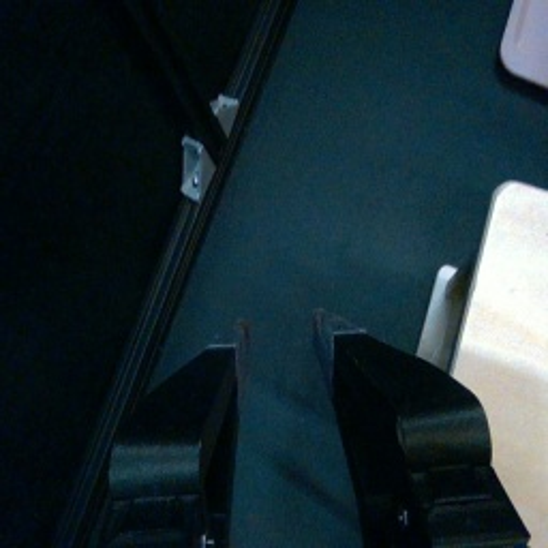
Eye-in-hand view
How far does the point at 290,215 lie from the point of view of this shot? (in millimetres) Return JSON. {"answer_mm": 341}
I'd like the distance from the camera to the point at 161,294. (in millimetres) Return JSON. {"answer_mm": 343}
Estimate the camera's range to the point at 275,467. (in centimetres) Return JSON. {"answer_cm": 30.0}
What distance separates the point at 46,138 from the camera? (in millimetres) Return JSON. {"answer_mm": 222}
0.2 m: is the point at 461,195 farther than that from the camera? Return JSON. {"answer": true}
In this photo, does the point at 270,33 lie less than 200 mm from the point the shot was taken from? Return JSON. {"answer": false}
